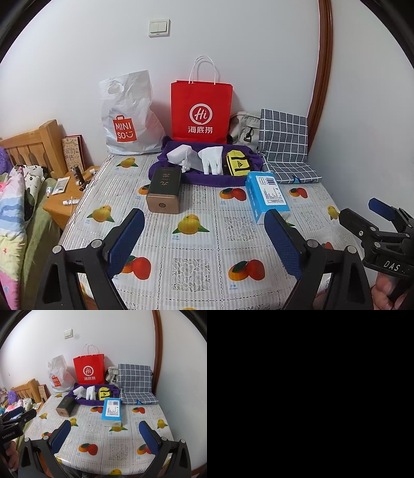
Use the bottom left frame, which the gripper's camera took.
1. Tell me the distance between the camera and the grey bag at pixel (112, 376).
61.9 centimetres
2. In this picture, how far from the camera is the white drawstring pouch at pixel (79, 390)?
56.9 centimetres
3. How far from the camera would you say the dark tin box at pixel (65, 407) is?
40.7 centimetres
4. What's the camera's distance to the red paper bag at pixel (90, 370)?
58.6 centimetres
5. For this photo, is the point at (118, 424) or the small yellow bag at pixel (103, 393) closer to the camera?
the point at (118, 424)
